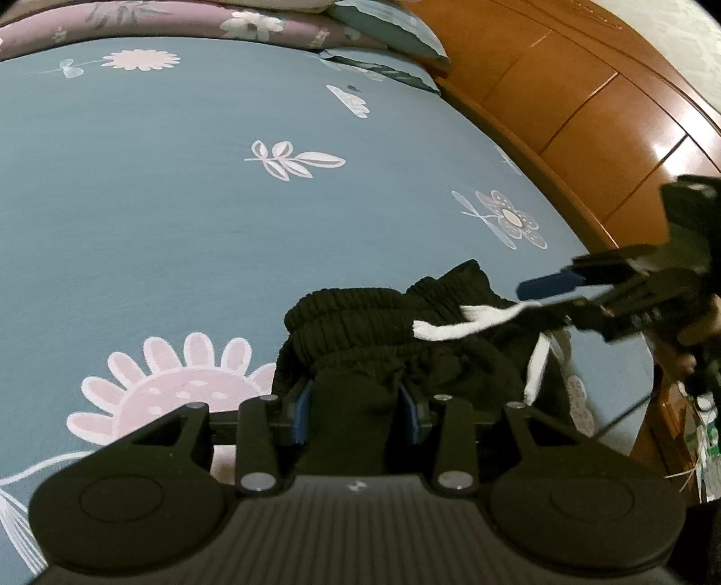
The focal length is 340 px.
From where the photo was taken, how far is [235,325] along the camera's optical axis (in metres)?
0.21

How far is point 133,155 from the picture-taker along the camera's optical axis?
0.26 metres

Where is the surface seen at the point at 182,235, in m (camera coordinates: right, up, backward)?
(-0.135, 0.052, -0.234)

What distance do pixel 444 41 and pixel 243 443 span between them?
1323 millimetres

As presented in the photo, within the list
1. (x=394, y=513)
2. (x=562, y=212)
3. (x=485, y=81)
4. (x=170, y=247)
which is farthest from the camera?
(x=485, y=81)

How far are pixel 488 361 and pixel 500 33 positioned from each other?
3.769 ft

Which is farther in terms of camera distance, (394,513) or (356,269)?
(356,269)

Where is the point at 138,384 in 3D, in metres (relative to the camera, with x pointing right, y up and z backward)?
(-0.126, -0.048, -0.162)

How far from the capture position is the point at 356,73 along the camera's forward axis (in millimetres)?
729

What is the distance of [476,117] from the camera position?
873 mm

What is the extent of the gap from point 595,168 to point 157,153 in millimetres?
913

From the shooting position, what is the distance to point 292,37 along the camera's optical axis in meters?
0.67

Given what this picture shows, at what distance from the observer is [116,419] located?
0.14 m

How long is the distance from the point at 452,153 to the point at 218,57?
0.51 meters

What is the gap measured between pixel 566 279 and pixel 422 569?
27.7 centimetres

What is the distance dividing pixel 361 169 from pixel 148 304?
0.993ft

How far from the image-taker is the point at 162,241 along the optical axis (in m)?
0.22

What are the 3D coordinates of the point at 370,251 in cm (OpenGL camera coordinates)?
(1.3, 4.8, -31.4)

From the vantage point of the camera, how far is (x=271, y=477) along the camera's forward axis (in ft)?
0.20

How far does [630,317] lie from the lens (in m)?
0.14

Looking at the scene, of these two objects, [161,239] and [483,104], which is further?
[483,104]

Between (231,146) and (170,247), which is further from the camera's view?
(231,146)

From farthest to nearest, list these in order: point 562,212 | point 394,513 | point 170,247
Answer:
point 562,212, point 170,247, point 394,513
